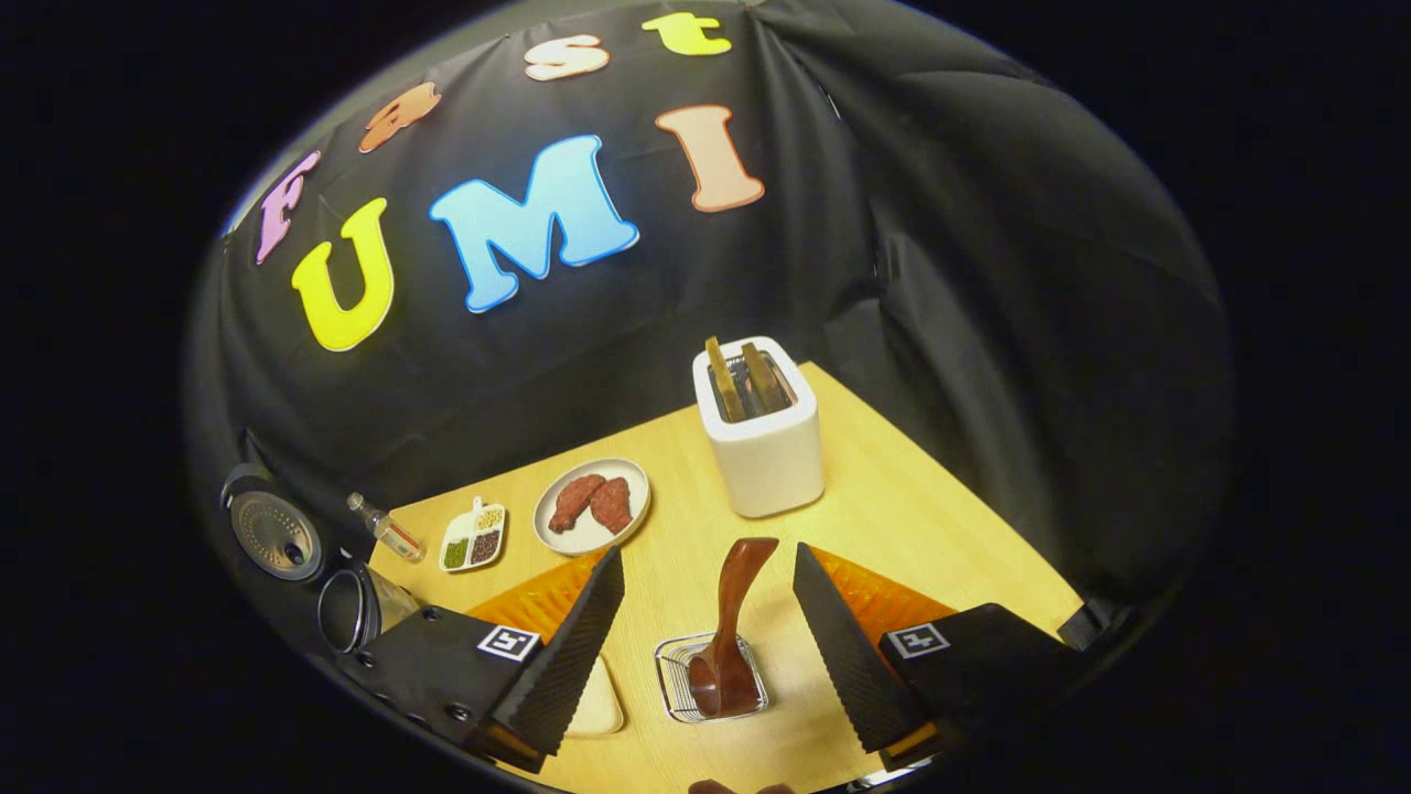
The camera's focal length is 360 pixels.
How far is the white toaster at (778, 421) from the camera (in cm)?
35.7
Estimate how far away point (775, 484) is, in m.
0.377
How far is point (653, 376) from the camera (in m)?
0.725
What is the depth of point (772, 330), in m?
0.757
